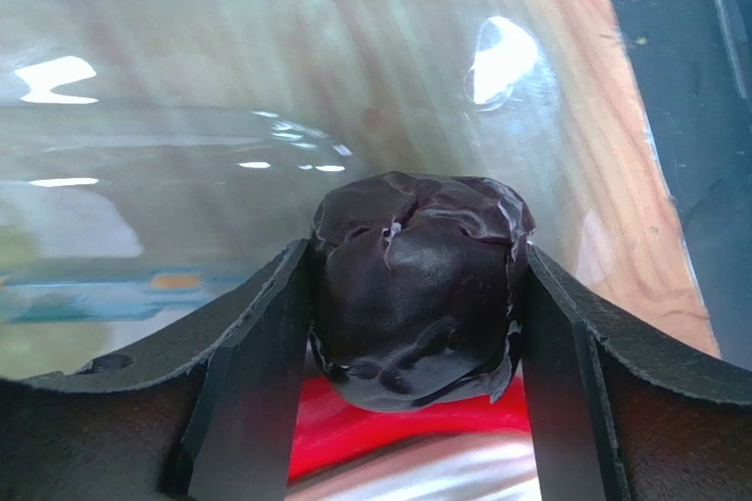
<question>The dark wrinkled plum less wide than 2.2 cm?</question>
<answer>no</answer>
<question>Which is farther from the spot the photo was taken from, the dark wrinkled plum or the red chili? Answer in a sentence.</question>
<answer>The red chili lies farther out.</answer>
